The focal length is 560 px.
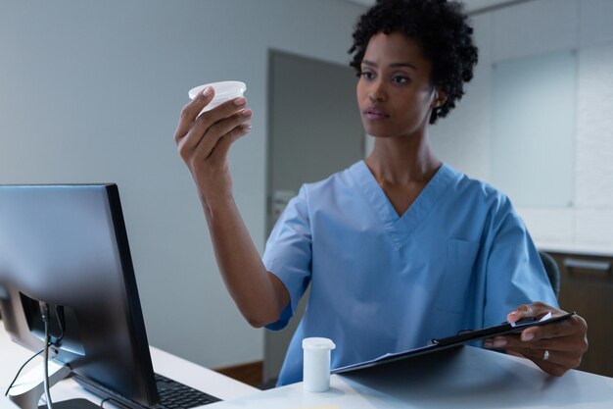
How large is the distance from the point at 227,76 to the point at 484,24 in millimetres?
1859

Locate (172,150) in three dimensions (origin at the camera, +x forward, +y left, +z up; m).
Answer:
(3.01, 0.72, 0.29)

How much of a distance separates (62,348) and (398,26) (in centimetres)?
95

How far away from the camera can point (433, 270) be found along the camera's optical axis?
1.19 meters

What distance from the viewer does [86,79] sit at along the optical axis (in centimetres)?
269

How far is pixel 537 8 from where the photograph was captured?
11.6 ft

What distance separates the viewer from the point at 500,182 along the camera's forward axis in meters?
3.73

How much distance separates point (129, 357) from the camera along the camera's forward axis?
69 centimetres

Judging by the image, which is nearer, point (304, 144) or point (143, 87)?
point (143, 87)

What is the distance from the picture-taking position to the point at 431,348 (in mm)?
688

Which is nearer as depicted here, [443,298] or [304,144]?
[443,298]

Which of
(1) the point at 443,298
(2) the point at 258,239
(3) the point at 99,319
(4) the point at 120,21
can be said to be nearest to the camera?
(3) the point at 99,319

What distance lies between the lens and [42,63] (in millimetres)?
2551

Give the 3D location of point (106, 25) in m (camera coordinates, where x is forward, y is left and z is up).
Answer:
(2.74, 0.98, 0.88)

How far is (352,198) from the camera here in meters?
1.29

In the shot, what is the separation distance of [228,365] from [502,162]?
7.17 feet

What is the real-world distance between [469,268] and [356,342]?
0.29m

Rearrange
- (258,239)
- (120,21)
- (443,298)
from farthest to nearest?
1. (258,239)
2. (120,21)
3. (443,298)

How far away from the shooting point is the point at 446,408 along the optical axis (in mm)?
708

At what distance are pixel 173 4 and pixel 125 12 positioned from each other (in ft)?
0.95

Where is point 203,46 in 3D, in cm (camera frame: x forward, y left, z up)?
(312, 58, 88)

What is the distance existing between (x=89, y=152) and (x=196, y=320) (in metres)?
1.09
